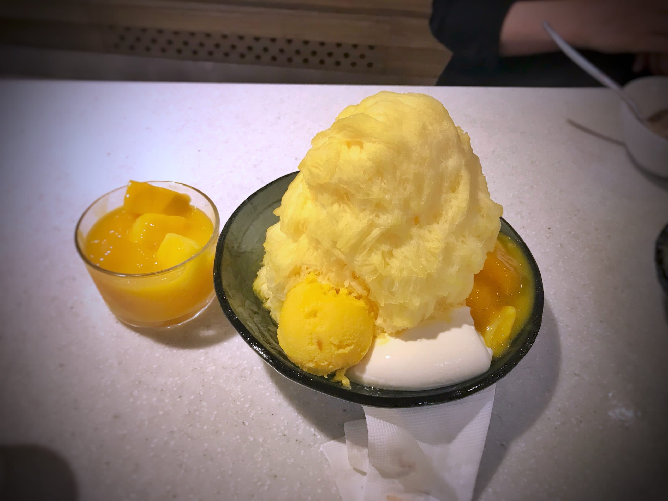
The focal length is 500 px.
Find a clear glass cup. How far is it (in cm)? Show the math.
Pixel: (154, 286)
Edges: (90, 206), (197, 315)
Size in pixels = sqrt((197 - 90)**2 + (315 - 206)**2) = 153 px
Physical size ~ 9.6 cm
Distance from the camera = focal length * physical size / size in pixels = 500 * 9.6 / 153 = 31.4 cm
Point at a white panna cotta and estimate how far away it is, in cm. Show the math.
Pixel: (425, 355)
Edges: (346, 375), (483, 340)
Size in pixels = sqrt((483 - 346)**2 + (375 - 340)**2) = 141 px
Physical size ~ 7.3 cm
Distance from the camera = focal length * physical size / size in pixels = 500 * 7.3 / 141 = 25.9 cm
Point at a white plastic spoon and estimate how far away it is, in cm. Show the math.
Pixel: (592, 70)
Edges: (543, 25), (644, 119)
Size in pixels = sqrt((644 - 543)**2 + (119 - 25)**2) = 138 px
Physical size ~ 11.6 cm
Distance from the camera = focal length * physical size / size in pixels = 500 * 11.6 / 138 = 42.0 cm
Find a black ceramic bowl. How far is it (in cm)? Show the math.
Pixel: (261, 324)
Edges: (216, 266), (507, 373)
Size in pixels = sqrt((507 - 216)**2 + (373 - 266)**2) = 310 px
Physical size ~ 17.6 cm
Distance from the camera = focal length * physical size / size in pixels = 500 * 17.6 / 310 = 28.4 cm
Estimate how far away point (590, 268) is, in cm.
38.1
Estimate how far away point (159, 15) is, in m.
0.532
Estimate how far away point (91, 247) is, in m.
0.322
